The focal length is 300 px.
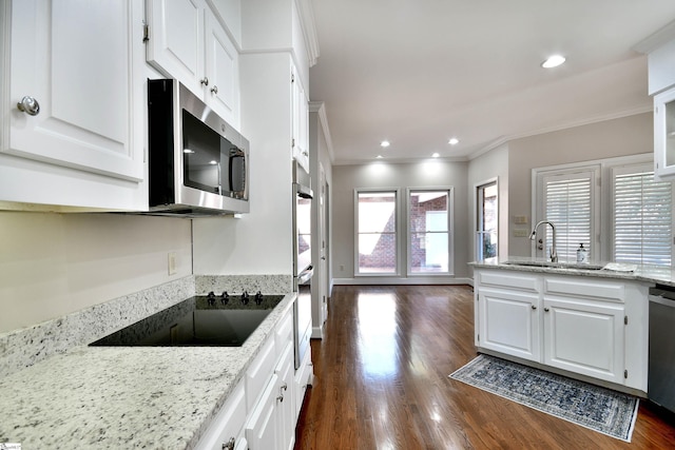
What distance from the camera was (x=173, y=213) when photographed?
4.35 feet

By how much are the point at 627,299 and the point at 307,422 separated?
237 centimetres

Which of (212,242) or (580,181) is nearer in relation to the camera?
(212,242)

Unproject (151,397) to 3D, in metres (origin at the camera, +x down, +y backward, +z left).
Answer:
(0.40, -0.68, 0.43)

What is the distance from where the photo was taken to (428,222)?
20.5 ft

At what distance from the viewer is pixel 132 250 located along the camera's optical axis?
50.8 inches

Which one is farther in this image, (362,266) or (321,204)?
(362,266)

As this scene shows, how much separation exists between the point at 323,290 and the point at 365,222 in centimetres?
289

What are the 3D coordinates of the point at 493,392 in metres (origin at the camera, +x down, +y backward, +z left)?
(1.25, -2.22, -1.16)

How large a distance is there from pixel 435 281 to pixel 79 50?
20.6ft

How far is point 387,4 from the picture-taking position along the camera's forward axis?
191 cm

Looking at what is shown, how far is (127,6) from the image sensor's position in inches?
34.9

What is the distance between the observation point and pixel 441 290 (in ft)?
18.8

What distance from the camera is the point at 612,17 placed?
2.04 metres

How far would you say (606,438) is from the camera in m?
1.74

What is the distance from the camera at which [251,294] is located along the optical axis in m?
1.72

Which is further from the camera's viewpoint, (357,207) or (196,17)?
(357,207)

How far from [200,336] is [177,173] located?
59 cm

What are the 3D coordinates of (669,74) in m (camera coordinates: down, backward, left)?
(-1.13, -2.21, -2.47)

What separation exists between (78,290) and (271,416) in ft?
2.76

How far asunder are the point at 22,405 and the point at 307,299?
150 centimetres

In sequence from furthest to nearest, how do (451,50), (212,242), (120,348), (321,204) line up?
(321,204) > (451,50) > (212,242) > (120,348)

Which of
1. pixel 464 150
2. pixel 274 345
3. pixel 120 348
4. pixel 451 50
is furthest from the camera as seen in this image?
pixel 464 150
